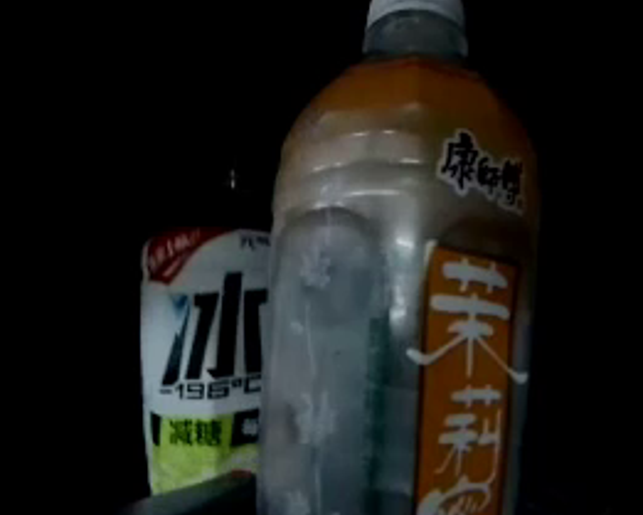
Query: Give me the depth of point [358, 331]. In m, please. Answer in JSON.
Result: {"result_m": 0.063}
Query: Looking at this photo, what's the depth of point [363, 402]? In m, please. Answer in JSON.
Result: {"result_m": 0.059}
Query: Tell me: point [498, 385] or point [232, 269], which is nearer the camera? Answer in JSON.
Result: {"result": "point [498, 385]"}
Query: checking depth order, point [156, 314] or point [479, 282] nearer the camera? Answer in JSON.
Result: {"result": "point [479, 282]"}
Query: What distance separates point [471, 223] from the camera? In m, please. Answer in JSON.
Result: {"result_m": 0.064}
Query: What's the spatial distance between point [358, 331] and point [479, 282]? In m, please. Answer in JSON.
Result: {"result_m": 0.023}
